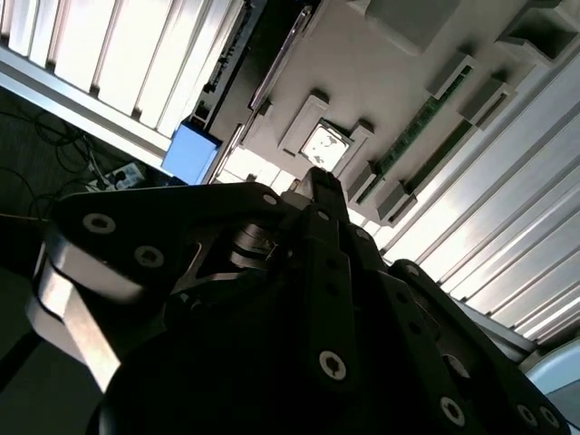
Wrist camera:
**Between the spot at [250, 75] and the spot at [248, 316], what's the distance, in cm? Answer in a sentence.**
The real-world distance between the spot at [250, 75] and the spot at [248, 316] is approximately 11.0 centimetres.

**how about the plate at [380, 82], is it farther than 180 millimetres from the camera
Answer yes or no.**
Yes.

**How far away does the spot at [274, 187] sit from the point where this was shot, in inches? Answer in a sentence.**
Measured from the camera, the spot at [274, 187] is 13.9 inches away.

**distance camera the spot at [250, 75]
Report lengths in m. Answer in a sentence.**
The spot at [250, 75] sits 0.151 metres from the camera.

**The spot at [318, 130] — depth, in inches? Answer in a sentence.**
Seen from the camera, the spot at [318, 130] lies at a depth of 12.0 inches.

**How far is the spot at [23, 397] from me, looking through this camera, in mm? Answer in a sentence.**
The spot at [23, 397] sits 1128 millimetres from the camera.

